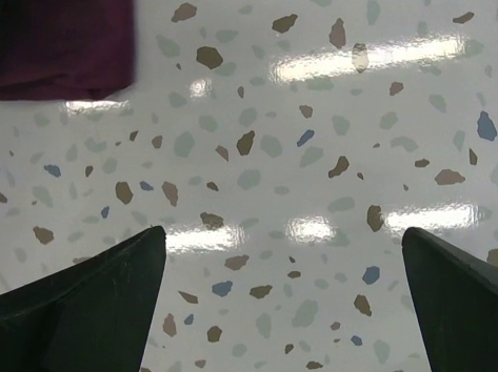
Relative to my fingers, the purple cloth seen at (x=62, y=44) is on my left.
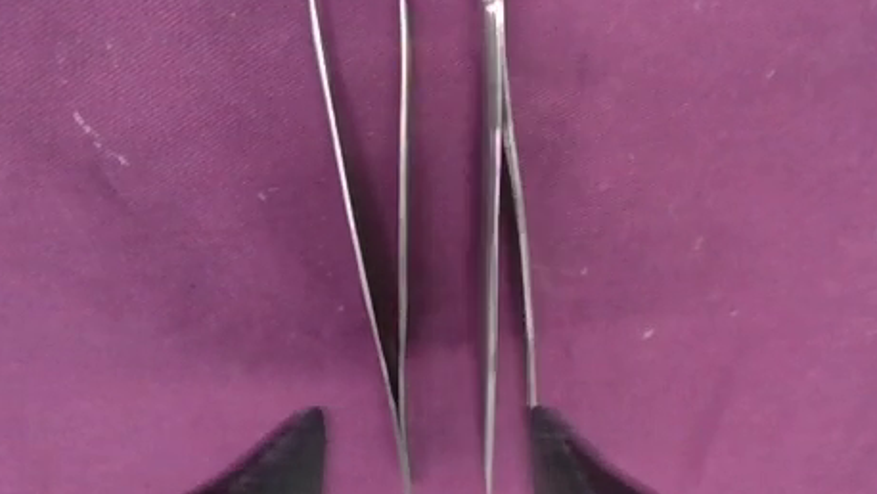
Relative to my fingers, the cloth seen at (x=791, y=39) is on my right.
